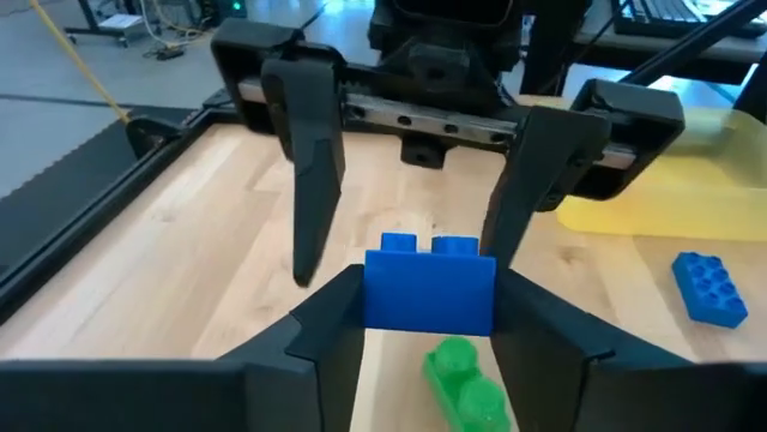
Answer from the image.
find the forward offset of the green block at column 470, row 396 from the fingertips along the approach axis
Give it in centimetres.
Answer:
8.4 cm
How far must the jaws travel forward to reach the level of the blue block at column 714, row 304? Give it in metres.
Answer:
0.166 m
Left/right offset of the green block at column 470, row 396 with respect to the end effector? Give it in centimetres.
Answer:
right: 3.9 cm
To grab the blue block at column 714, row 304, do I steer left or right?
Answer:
right
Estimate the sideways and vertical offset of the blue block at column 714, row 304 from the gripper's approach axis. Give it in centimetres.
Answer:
right: 24.7 cm, then down: 11.0 cm
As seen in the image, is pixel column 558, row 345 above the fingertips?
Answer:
no
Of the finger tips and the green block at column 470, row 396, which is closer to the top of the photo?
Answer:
the finger tips
